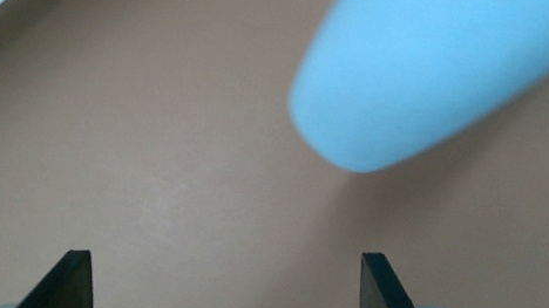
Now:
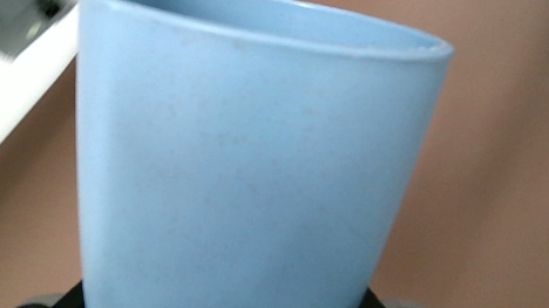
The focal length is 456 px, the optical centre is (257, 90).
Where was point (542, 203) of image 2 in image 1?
[476, 189]
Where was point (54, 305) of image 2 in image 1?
on the gripper
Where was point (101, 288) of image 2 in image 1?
on the gripper
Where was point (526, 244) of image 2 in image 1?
[453, 222]
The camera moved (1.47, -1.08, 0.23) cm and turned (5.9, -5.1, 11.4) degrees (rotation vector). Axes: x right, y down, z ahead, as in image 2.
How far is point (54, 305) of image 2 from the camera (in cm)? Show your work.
Same point in image 1: it moves with the camera, so can't triangulate
Estimated depth: about 11.2 cm
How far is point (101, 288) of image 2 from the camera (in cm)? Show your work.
Same point in image 1: it moves with the camera, so can't triangulate
Estimated depth: about 9.3 cm
